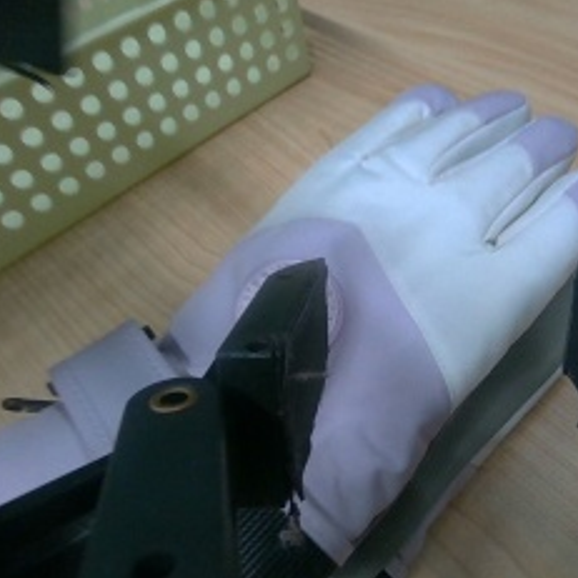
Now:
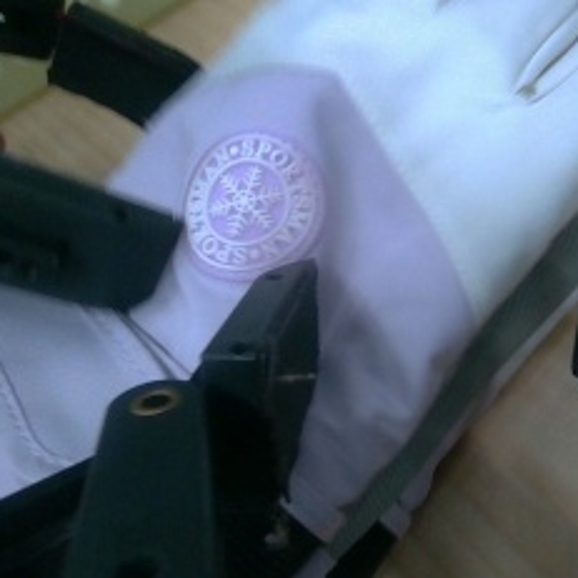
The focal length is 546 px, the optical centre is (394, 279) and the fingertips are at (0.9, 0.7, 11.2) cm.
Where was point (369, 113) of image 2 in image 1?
[379, 254]
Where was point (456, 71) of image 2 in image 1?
[442, 227]
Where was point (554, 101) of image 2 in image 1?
[511, 249]
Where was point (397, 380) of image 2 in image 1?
[393, 444]
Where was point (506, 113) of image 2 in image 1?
[476, 258]
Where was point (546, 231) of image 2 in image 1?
[504, 341]
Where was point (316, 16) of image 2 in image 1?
[345, 184]
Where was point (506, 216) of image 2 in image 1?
[474, 328]
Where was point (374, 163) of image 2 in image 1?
[381, 288]
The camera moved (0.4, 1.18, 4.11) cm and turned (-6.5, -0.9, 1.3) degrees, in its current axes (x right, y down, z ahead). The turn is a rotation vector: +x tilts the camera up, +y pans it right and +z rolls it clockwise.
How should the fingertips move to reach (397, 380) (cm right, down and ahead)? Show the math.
Match in image 1: (393, 444)
Lens distortion: small
With the camera's turn undone = (393, 444) rotated by (6.5, 0.9, -1.3) degrees = (404, 378)
Disparity in x = 404 - 397 = 7 px, too small to triangulate
Depth by eye: about 9.0 cm
Right of the camera = (x - centre x) * depth / focal length = (397 - 394) * 9.0 / 546 = 0.0 cm
Down from the camera = (y - centre y) * depth / focal length = (380 - 279) * 9.0 / 546 = 1.7 cm
Offset = (right, down, depth) - fingertips = (0.0, 1.7, 9.0) - (0.9, 0.7, 11.2) = (-0.9, 1.0, -2.2) cm
If I closed now, would that point be between the fingertips? yes
